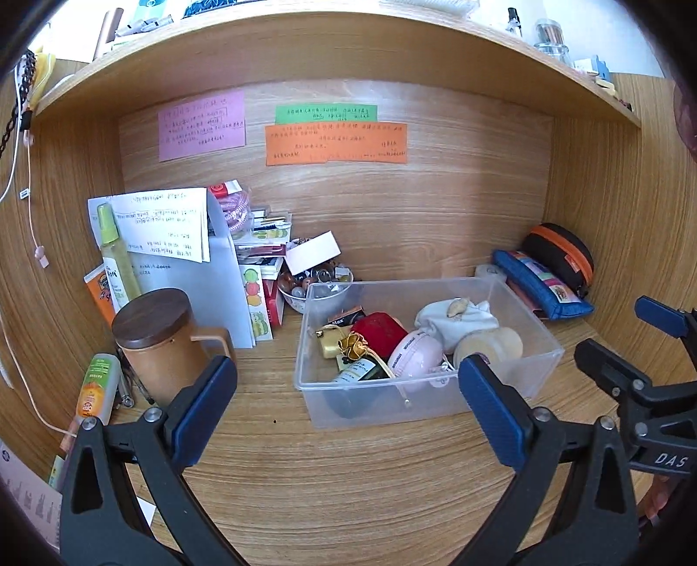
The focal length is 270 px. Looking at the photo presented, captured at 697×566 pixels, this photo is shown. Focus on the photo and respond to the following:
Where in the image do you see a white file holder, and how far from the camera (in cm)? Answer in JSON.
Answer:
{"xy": [218, 288], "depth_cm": 29.5}

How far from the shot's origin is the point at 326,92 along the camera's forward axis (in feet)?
1.014

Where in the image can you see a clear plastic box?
(536, 344)

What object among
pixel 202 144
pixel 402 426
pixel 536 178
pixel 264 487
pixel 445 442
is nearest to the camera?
pixel 264 487

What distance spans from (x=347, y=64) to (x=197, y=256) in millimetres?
284

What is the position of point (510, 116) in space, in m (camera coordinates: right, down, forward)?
(0.288, -0.294, 0.343)

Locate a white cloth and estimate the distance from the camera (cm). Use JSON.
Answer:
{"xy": [462, 322], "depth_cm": 26.4}

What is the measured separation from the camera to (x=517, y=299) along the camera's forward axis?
11.10 inches

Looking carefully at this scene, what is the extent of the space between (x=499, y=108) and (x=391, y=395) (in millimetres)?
471

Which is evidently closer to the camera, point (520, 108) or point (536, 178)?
point (520, 108)

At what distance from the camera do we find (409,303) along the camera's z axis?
1.134 feet

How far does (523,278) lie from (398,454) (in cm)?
34.5

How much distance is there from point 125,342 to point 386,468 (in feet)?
0.825

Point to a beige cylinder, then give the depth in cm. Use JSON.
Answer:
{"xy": [492, 344], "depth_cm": 22.7}

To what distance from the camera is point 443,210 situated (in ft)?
1.386

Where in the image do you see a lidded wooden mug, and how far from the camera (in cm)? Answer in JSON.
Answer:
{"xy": [157, 340], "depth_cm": 17.8}

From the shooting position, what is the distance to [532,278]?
36.4cm

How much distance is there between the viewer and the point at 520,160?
0.385m

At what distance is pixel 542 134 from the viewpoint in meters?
0.358

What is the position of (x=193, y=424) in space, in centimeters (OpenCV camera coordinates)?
(-4.8, 4.5, 6.4)

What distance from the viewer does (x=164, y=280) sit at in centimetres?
28.1

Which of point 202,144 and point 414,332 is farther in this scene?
point 202,144

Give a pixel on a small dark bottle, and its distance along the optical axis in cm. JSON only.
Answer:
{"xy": [362, 370], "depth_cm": 24.3}
